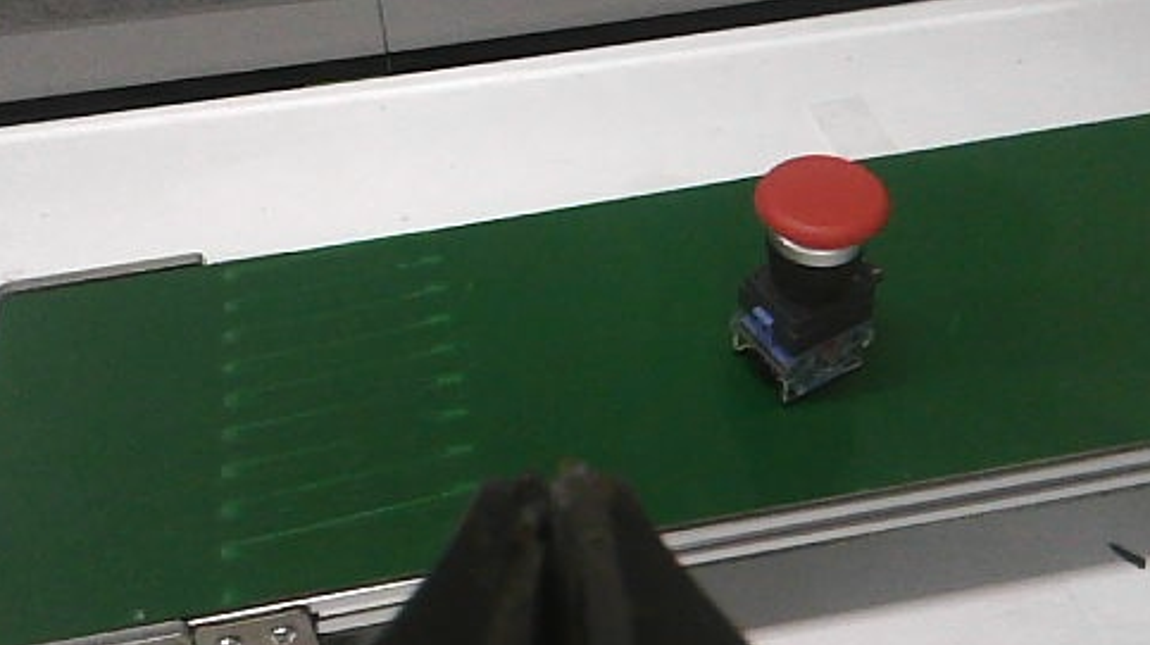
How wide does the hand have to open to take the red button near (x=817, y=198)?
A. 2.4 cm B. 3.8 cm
B.
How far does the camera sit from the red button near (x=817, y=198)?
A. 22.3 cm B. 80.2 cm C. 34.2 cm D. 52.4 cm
C.
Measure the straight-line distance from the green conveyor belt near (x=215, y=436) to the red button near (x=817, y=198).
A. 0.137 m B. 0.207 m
B.
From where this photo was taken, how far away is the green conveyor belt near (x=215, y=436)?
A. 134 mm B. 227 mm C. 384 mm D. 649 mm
C.
